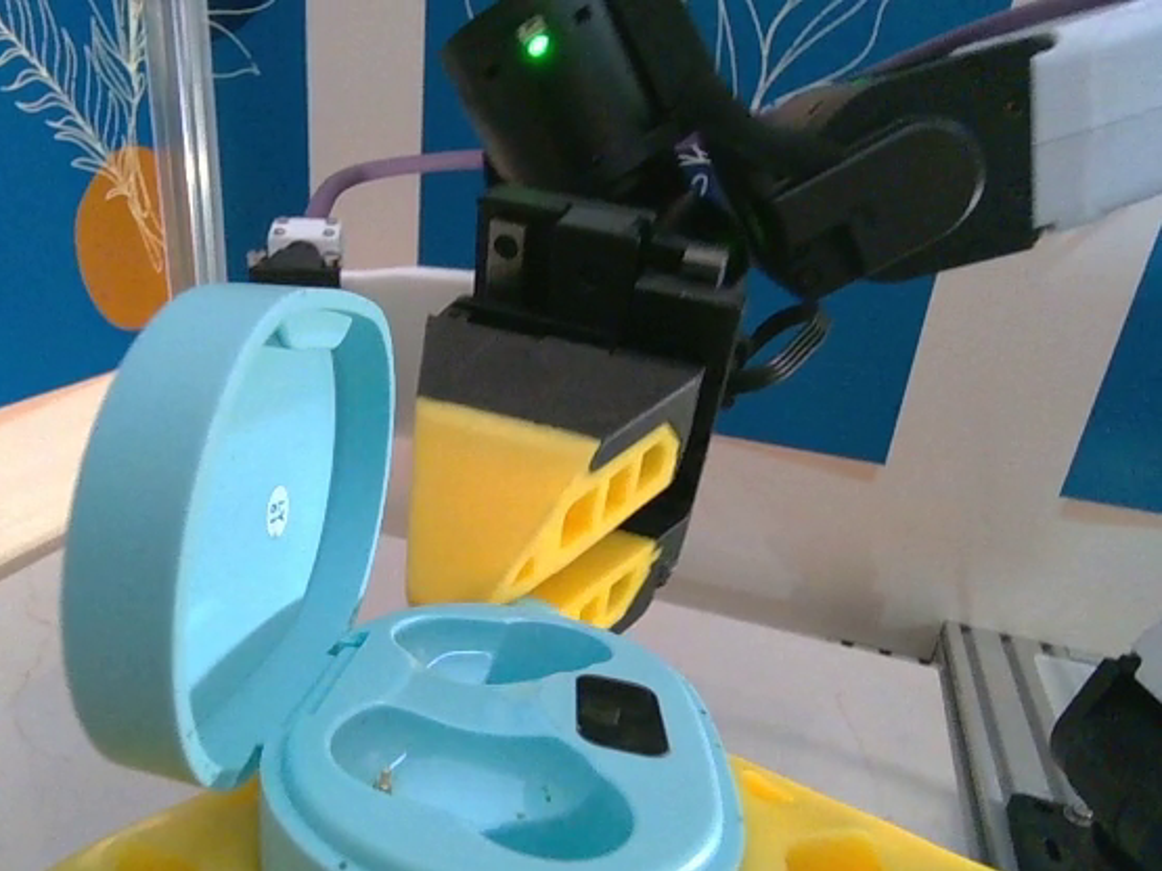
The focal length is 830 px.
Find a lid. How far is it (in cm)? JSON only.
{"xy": [229, 497], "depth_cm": 10.2}
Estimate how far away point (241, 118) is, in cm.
74.8
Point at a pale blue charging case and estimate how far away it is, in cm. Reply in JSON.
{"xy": [465, 853], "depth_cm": 6.4}
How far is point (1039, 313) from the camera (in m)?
0.581
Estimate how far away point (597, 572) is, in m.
0.172
